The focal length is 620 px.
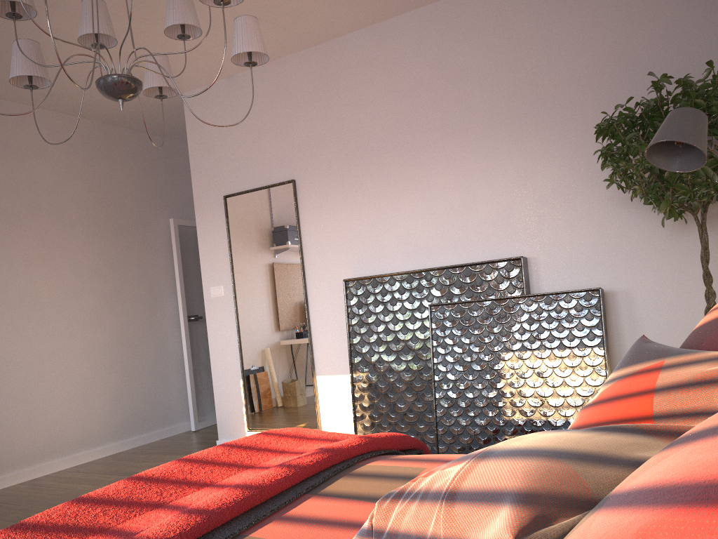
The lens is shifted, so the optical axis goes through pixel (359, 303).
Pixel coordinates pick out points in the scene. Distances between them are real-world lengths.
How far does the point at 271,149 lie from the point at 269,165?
12 centimetres

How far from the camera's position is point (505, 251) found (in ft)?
12.4

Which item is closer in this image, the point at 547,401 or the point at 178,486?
the point at 178,486

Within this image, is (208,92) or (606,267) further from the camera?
(208,92)

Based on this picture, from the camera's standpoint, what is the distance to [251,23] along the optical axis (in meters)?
2.59

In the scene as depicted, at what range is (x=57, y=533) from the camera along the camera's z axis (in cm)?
144

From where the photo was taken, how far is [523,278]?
3.64 metres

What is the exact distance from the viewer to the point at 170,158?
6223mm

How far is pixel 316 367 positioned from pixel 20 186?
2.73 meters

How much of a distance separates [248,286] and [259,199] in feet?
2.20

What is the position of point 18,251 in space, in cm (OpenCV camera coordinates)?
(-262, -40, 479)

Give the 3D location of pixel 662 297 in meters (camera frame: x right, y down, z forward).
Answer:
(1.65, -0.03, 3.37)

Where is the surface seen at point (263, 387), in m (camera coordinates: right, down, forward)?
(-0.74, 0.64, 4.77)

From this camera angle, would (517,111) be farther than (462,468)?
Yes

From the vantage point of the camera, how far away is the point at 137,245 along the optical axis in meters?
5.77

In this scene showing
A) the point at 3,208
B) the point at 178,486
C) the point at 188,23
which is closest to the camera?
the point at 178,486

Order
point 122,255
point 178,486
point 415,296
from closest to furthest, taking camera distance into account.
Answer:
point 178,486, point 415,296, point 122,255

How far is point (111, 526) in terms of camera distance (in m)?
1.53

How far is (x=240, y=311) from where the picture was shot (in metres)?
4.85

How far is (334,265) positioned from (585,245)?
170cm

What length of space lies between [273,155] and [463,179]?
152 centimetres

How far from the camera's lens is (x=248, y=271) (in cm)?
479

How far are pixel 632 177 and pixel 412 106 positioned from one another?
5.30 ft
